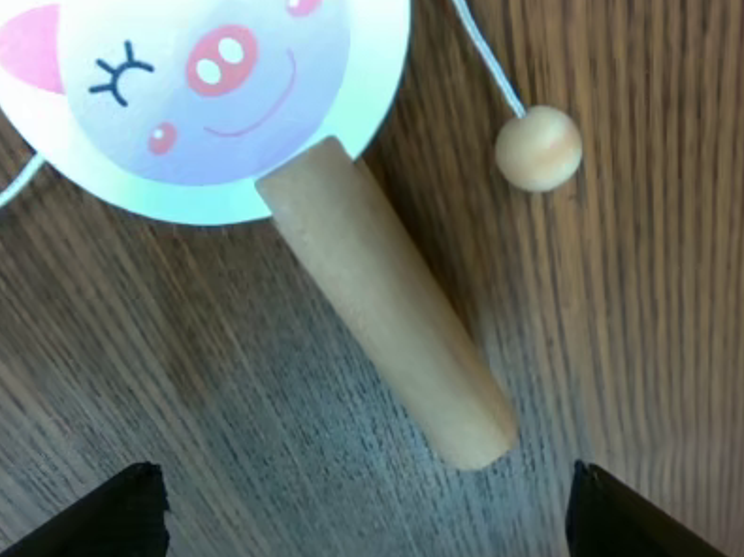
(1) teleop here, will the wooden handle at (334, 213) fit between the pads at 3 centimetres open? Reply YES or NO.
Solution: YES
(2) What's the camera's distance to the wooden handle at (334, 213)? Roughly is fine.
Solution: Depth: 8 centimetres.
